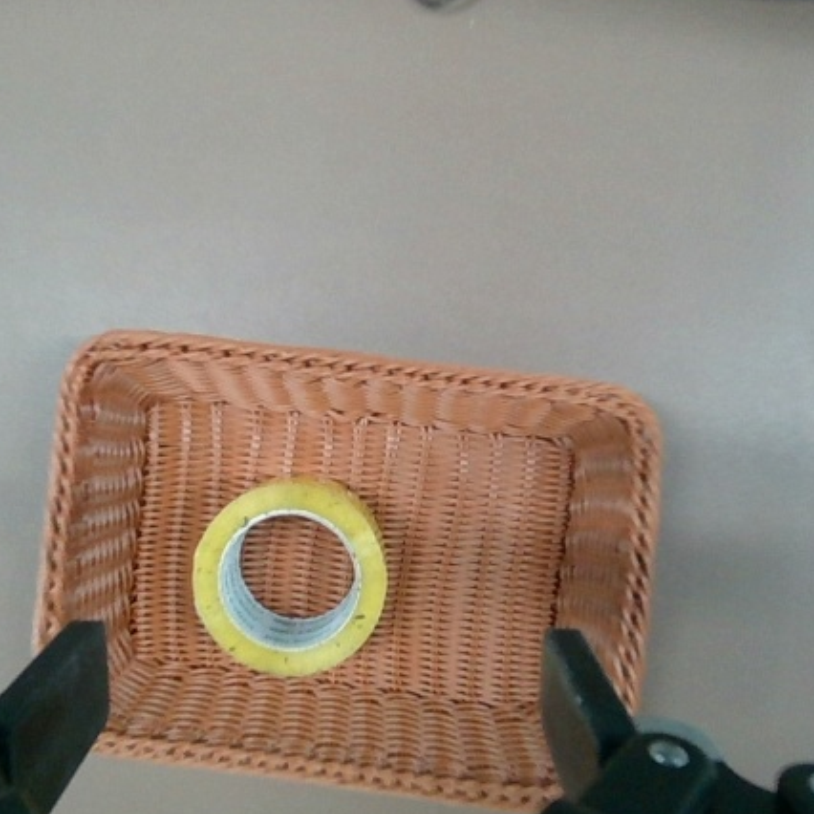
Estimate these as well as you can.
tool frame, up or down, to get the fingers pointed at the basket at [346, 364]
For pointing at the basket at [346, 364], the required vertical shift in the gripper's own frame is up.

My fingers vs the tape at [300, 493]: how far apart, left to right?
I need to move sideways to line up with the tape, and the move is 1.3 inches to the left.

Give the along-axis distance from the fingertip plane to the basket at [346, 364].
Counting only the direction the gripper points, the basket is ahead of the jaw tips by 10.4 inches.

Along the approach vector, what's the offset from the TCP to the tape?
The forward distance from the fingertips along the tool axis to the tape is 10.6 inches.

